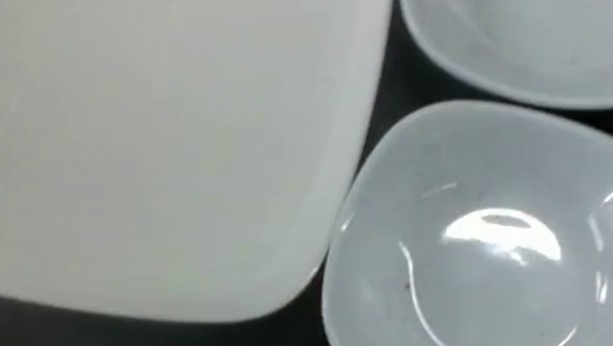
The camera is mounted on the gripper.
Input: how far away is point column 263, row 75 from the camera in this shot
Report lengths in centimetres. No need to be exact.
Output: 39cm
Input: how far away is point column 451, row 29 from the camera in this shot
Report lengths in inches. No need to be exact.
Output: 15in
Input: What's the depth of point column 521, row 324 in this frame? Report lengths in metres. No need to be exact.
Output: 0.35m
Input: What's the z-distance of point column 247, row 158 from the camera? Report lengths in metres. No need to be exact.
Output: 0.38m
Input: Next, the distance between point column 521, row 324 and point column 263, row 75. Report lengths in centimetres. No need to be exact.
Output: 15cm
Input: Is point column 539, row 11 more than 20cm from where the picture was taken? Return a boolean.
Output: true
